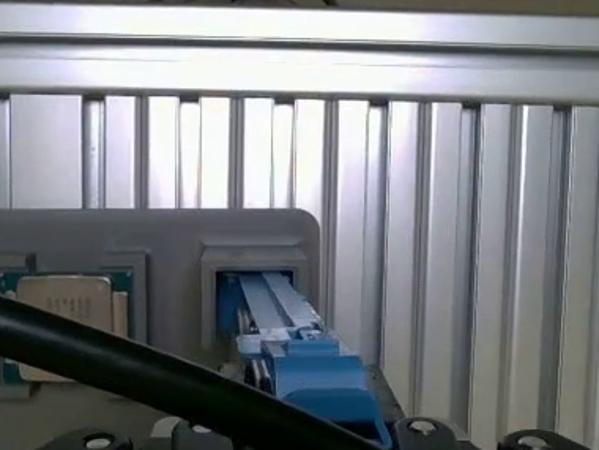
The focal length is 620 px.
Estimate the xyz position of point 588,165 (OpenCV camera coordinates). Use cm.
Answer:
(12.6, -2.6, 27.9)

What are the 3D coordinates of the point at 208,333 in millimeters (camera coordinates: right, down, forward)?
(-34, 40, 229)

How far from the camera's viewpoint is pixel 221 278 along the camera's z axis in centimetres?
22.2

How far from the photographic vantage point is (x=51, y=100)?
0.824 feet

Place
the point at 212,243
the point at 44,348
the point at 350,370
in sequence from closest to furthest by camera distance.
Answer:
the point at 44,348, the point at 350,370, the point at 212,243

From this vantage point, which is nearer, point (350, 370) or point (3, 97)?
point (350, 370)

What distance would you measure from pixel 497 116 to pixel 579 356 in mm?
112

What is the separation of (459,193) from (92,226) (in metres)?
0.156

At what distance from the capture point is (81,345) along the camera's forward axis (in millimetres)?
73

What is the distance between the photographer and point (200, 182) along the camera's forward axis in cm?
26.0

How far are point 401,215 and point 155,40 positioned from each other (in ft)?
0.419

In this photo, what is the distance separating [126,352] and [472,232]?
0.222 m

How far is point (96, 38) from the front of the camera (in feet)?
0.827

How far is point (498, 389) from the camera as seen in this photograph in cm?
28.0

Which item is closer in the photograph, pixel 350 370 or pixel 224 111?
pixel 350 370

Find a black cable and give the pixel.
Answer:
(35,333)

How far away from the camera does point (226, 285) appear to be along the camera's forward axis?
21.9cm

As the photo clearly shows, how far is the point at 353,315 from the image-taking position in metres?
0.270
